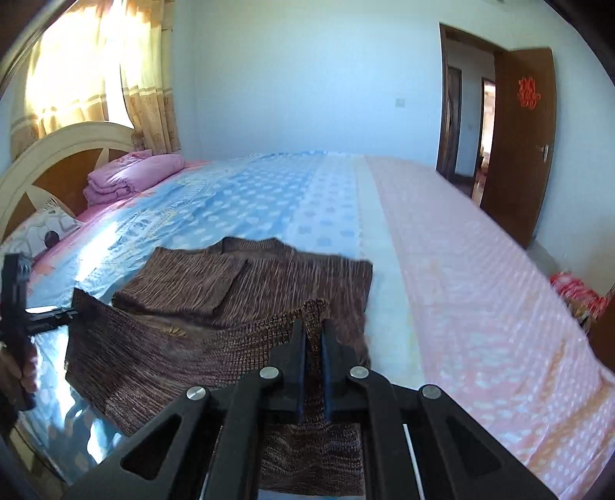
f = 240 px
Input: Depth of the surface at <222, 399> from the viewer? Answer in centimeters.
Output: It's about 6.6 centimeters away.
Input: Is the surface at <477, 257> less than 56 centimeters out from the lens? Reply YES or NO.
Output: YES
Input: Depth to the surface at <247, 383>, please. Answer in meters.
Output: That's 0.071 meters.
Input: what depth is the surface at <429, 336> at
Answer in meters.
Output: It's roughly 0.259 meters from the lens.
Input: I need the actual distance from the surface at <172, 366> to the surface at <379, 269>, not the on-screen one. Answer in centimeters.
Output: Close to 33.1 centimeters.
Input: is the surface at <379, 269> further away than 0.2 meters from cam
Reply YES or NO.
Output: YES
